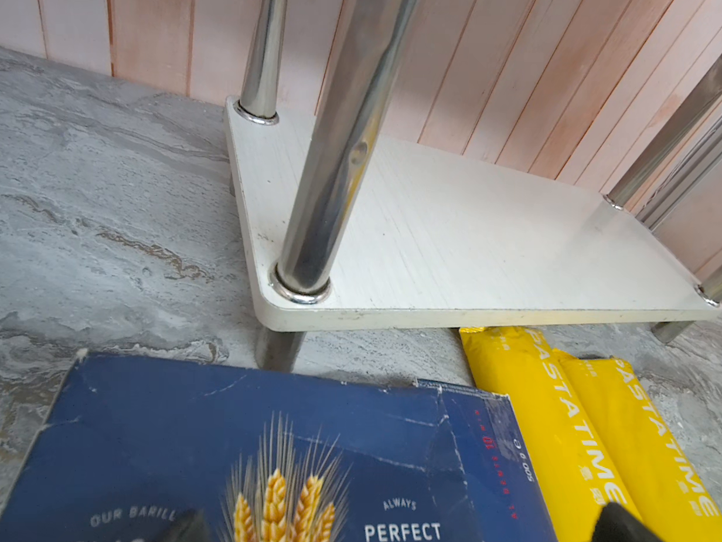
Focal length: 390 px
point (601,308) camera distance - 27.3 cm
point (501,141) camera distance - 55.5 cm
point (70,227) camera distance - 25.9 cm
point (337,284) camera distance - 19.8 cm
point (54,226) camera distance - 25.6 cm
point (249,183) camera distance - 23.4 cm
